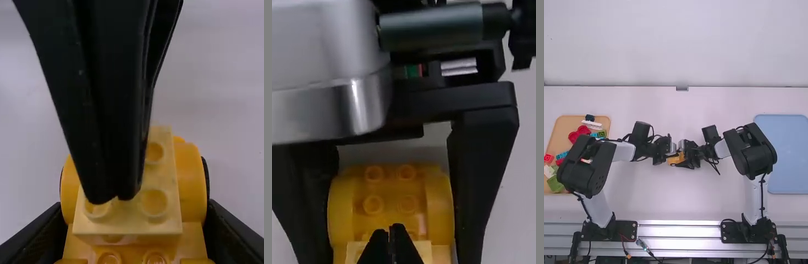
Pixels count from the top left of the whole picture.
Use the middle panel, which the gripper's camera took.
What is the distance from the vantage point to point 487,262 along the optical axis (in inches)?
5.65

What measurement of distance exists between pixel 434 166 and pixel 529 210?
0.059 meters

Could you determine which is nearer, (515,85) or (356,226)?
(356,226)

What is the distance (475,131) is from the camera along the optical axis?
10.1 cm

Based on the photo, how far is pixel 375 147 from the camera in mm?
181

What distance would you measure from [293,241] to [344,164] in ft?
0.211

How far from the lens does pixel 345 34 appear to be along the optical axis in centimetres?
4.6

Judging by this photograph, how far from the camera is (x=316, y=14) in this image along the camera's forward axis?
0.045m

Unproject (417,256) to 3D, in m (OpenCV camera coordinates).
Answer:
(0.003, 0.030, 0.071)

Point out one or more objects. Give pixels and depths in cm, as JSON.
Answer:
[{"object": "car", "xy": [391, 201], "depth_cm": 13.2}, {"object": "pale brick", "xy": [441, 257], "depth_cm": 12.8}]

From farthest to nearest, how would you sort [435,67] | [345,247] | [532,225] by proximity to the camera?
[532,225]
[345,247]
[435,67]

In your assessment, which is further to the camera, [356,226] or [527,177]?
[527,177]

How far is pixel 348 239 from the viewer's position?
12.7cm

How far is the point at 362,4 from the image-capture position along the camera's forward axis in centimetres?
4.7

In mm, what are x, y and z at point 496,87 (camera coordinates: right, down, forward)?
(31, -15, 101)

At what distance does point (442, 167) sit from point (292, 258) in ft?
0.308

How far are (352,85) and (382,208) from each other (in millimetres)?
92

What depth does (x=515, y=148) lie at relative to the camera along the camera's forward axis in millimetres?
180
